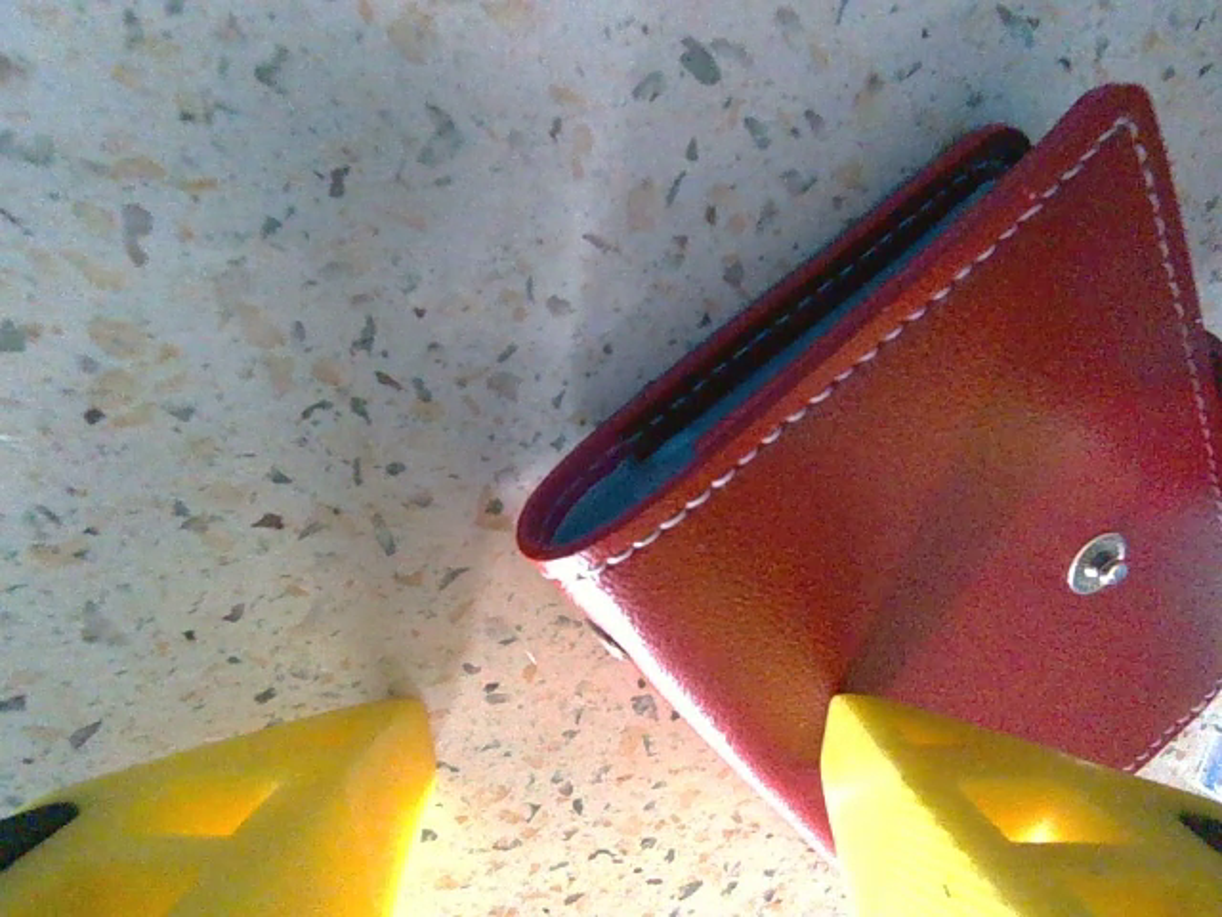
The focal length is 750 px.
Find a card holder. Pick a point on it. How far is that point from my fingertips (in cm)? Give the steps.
Where the fingertips would meet: at (621, 730), depth ≈ 9.3 cm
Card holder: at (863, 495), depth ≈ 7.8 cm
Forward = object depth - fingertip depth = 7.8 - 9.3 = -1.5 cm
Right of the fingertips ≈ 2.5 cm
Down from the fingertips ≈ -3.0 cm
Distance = √(forward² + right² + down²) = √((-1.5)² + 2.5² + (-3.0)²) = 4.2 cm
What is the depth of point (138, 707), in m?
0.078
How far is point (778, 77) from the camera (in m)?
0.077
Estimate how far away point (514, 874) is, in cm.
10.6
